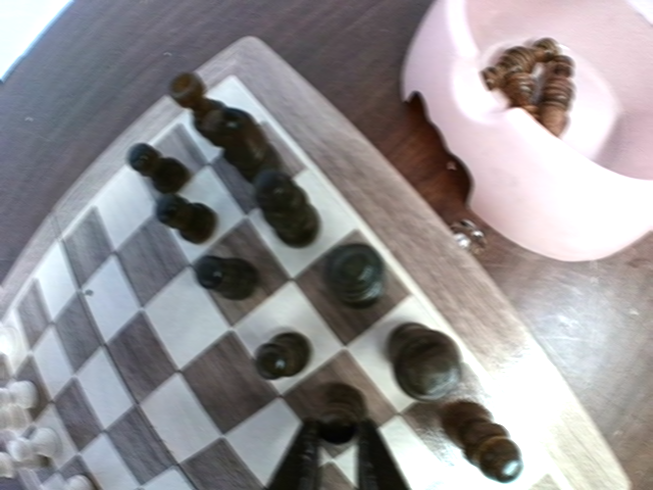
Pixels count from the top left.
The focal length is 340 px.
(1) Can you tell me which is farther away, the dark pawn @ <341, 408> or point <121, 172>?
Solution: Point <121, 172> is the farther one.
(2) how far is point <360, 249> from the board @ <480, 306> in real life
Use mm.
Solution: Estimated: 62 millimeters.
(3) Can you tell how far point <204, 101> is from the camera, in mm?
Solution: Depth: 119 millimeters.
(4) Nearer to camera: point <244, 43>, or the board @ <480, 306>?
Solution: Going with the board @ <480, 306>.
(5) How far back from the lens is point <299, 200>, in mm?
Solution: About 95 millimeters from the camera.
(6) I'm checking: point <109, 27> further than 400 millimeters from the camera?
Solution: Nope
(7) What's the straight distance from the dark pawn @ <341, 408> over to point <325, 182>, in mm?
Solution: I'd say 80 millimeters.
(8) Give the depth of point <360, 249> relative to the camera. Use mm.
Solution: Its depth is about 75 millimeters.
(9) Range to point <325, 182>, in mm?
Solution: Point <325, 182> sits about 127 millimeters away.
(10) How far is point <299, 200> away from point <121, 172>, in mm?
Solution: Just about 106 millimeters.
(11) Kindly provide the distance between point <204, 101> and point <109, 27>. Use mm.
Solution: Around 209 millimeters, point to point.
